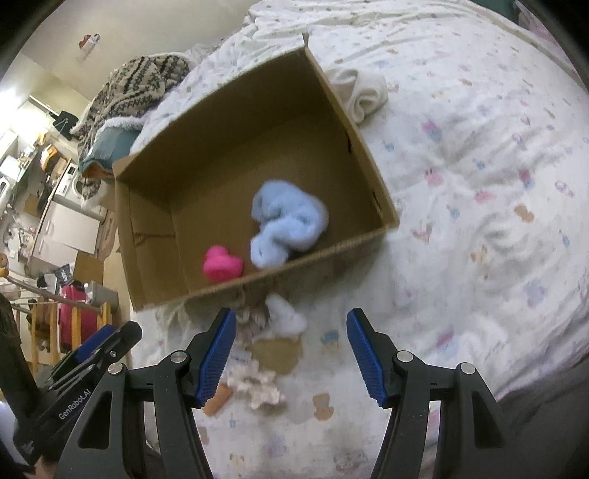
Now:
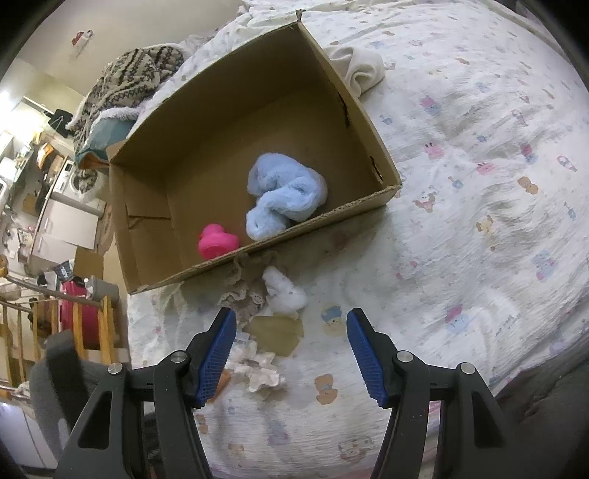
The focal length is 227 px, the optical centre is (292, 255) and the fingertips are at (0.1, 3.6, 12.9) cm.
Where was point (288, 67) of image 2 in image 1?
[292, 92]
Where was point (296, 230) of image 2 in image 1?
[299, 262]
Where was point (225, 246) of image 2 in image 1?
[229, 269]
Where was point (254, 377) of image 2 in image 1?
[255, 394]
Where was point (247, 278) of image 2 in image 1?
[251, 301]
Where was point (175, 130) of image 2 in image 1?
[180, 150]
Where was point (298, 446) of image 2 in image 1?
[296, 458]
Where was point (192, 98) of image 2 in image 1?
[197, 120]
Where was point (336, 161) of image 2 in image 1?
[338, 189]
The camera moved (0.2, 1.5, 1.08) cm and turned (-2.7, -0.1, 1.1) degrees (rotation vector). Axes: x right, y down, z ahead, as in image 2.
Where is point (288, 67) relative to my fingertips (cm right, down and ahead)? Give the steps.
In image 1: (292, 92)
Lens distortion: too large to triangulate
Depth: about 18.2 cm
Right of the camera: about -0.5 cm
Down from the camera: about -20.2 cm
Offset = (right, down, depth) - fingertips = (-0.5, -20.2, 18.2) - (0.1, 3.6, 12.9) = (-0.6, -23.8, 5.3) cm
Between the fingers? no
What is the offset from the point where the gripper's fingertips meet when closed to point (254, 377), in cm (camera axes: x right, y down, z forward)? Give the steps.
In image 1: (255, 394)
Lens distortion: too large to triangulate
Depth: about 17.7 cm
Right of the camera: about -3.4 cm
Down from the camera: about 10.7 cm
Offset = (right, down, depth) - fingertips = (-3.4, 10.7, 17.7) - (0.1, 3.6, 12.9) = (-3.5, 7.1, 4.8) cm
Between the fingers? no
